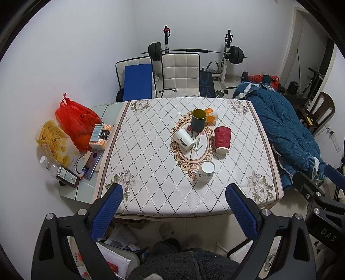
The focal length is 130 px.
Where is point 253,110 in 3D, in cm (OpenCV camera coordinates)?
(53.7, -24.1, 75.4)

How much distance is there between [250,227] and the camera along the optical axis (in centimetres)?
6.6

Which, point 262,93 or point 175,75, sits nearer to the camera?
point 175,75

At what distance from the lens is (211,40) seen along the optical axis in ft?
5.42

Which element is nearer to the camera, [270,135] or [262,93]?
[270,135]

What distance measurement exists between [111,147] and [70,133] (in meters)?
0.26

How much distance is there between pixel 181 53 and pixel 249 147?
1114 mm

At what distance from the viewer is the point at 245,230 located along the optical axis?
2.80 inches

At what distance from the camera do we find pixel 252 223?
0.06m

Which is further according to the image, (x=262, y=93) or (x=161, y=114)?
(x=262, y=93)

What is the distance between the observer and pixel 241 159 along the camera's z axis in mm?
568

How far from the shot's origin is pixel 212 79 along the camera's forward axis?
1.94 meters

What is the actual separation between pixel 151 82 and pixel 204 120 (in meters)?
0.87

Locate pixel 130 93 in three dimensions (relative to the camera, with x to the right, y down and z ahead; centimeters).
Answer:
(-42.5, -52.6, 120.0)

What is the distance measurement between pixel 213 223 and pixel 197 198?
0.74 meters

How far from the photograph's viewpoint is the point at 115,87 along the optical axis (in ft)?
4.04

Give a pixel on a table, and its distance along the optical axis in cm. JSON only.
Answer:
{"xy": [151, 194], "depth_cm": 50.7}

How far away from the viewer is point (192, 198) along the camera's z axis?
490 mm
